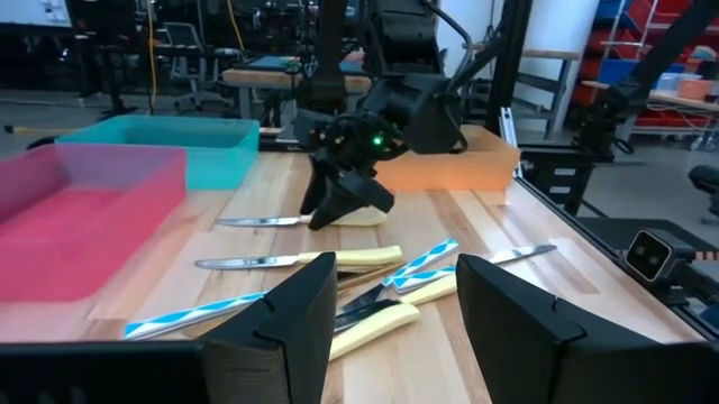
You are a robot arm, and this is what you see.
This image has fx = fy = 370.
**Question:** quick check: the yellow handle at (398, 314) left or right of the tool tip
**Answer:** Right

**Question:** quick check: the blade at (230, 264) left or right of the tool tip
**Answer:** Left

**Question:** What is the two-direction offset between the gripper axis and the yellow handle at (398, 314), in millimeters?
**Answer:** Right: 18 millimeters, then down: 131 millimeters

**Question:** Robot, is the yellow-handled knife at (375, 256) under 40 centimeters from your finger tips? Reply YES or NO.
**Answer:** YES

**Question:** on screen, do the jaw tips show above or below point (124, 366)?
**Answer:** Above

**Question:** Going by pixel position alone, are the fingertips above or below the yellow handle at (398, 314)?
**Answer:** Above

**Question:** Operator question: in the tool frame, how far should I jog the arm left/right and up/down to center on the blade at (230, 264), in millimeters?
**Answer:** Left: 147 millimeters, then down: 128 millimeters

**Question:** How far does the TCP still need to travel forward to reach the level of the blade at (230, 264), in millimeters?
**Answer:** Approximately 231 millimeters

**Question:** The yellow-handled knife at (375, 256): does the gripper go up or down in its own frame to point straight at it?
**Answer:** Down

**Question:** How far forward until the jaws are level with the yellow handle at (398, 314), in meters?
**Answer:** Approximately 0.153 meters

